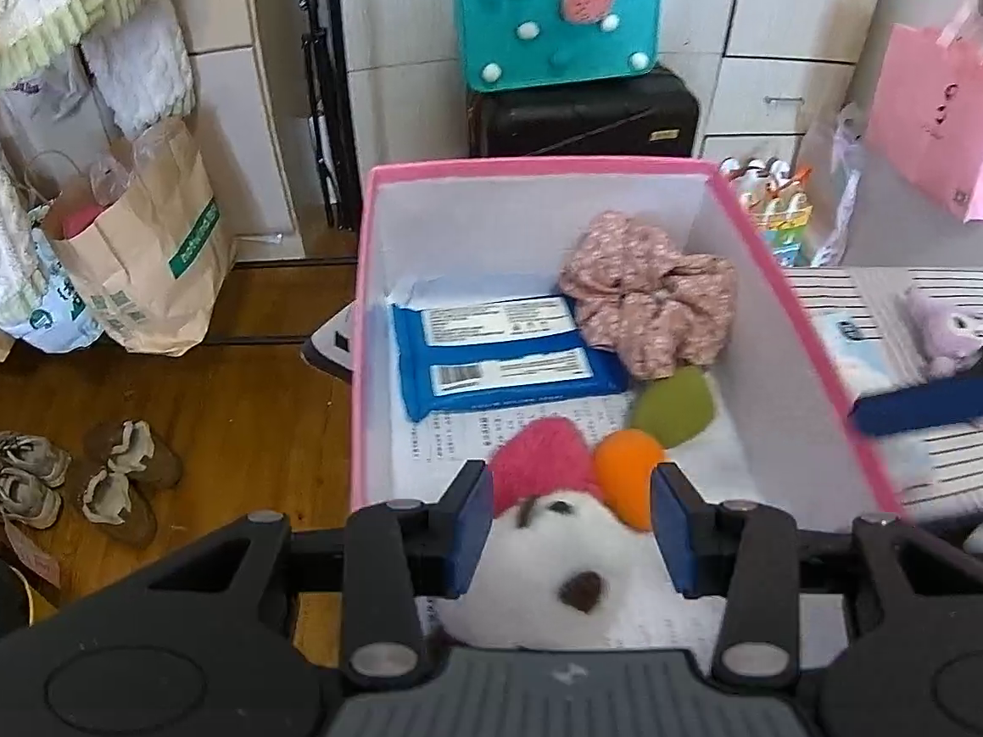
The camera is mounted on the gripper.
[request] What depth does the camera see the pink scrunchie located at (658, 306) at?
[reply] 35.3 centimetres
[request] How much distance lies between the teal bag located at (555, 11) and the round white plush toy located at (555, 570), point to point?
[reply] 78.2 centimetres
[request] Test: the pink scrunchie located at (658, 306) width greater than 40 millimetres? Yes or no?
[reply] yes
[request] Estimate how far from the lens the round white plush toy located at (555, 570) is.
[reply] 22.8 centimetres
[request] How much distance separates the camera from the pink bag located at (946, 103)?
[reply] 88.4 centimetres
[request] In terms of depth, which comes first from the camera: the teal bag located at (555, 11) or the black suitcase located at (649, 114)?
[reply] the teal bag
